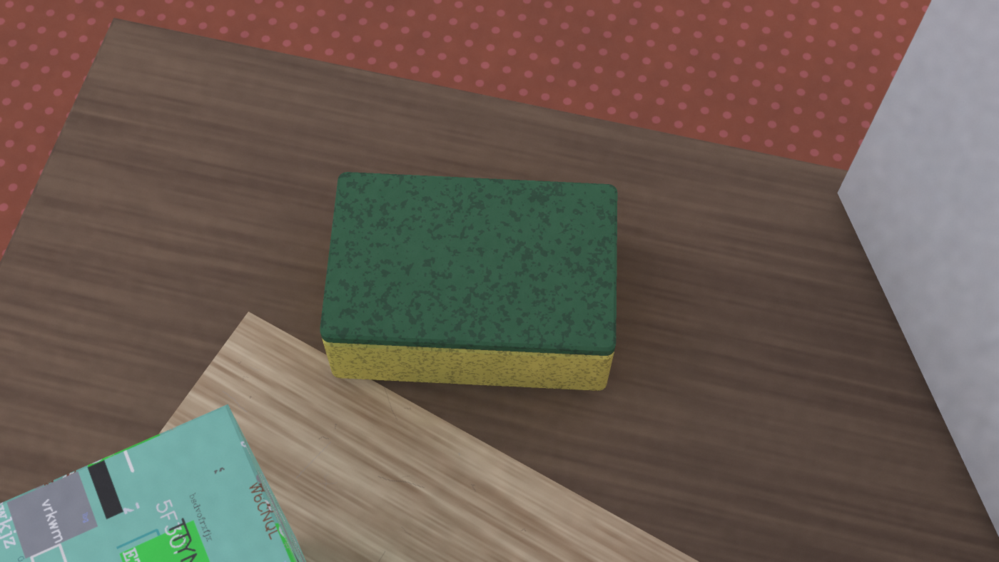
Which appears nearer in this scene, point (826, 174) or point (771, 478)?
point (771, 478)

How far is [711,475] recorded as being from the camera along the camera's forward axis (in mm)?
450

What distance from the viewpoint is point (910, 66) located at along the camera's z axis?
1.361 feet

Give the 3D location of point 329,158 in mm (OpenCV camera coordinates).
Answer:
(-67, -48, 506)

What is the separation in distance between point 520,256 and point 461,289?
24mm

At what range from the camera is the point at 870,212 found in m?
0.47

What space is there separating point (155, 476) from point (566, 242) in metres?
0.18

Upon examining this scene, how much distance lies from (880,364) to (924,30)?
5.06 inches

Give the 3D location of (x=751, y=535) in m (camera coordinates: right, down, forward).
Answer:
(0.086, 0.087, 0.441)

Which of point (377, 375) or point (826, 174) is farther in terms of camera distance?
point (826, 174)

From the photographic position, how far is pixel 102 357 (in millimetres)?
468

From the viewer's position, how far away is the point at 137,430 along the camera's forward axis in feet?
1.50

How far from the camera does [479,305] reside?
43.5cm

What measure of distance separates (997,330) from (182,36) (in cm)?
33.5

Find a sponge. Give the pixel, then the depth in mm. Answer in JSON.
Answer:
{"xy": [472, 281], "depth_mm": 439}

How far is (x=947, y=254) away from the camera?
0.42 meters

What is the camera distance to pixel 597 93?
163.7 centimetres

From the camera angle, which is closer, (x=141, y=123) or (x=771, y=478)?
(x=771, y=478)
